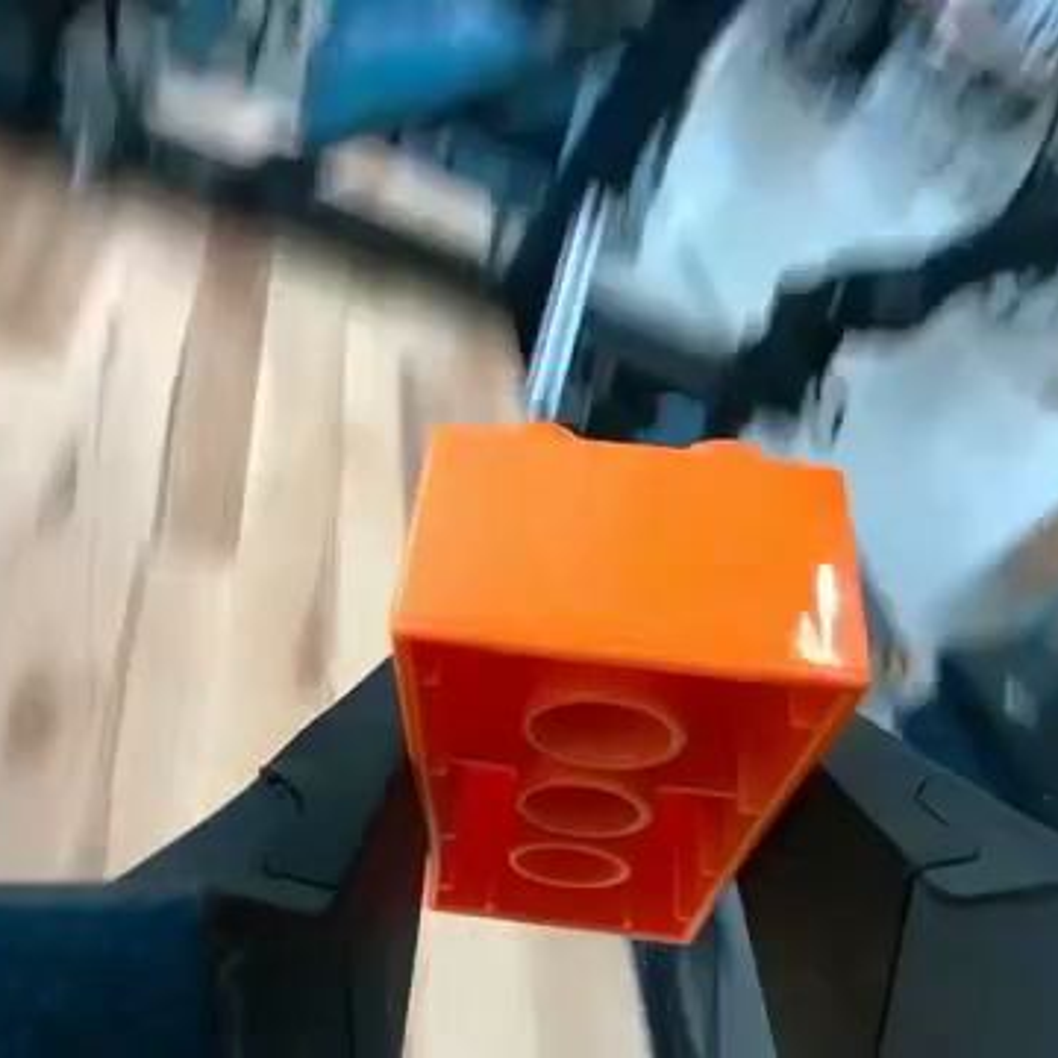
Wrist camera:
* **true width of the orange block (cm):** 3.2
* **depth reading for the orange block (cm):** 7.6
